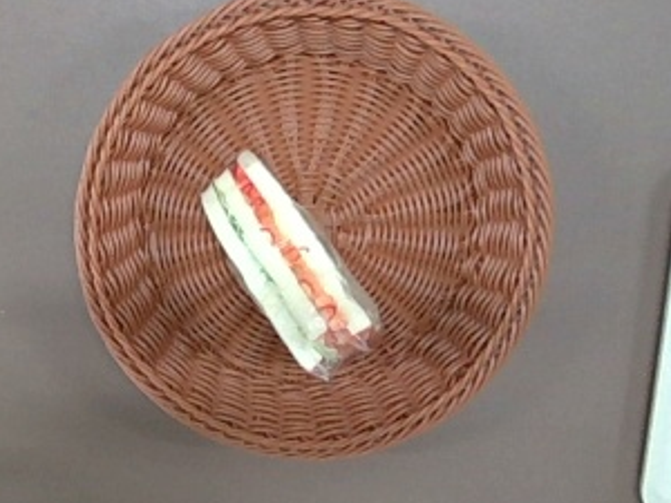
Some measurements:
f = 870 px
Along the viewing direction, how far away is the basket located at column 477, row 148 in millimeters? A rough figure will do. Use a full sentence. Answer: The distance between the lens and the basket located at column 477, row 148 is 568 mm.
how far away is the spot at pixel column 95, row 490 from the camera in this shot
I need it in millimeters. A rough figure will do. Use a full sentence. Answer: The depth at the spot at pixel column 95, row 490 is 614 mm.
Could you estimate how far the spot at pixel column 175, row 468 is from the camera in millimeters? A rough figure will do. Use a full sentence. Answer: The spot at pixel column 175, row 468 lies at roughly 615 mm from the camera.
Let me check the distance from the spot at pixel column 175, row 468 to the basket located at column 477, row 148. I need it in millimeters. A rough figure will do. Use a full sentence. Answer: The distance of the spot at pixel column 175, row 468 from the basket located at column 477, row 148 is about 305 mm.
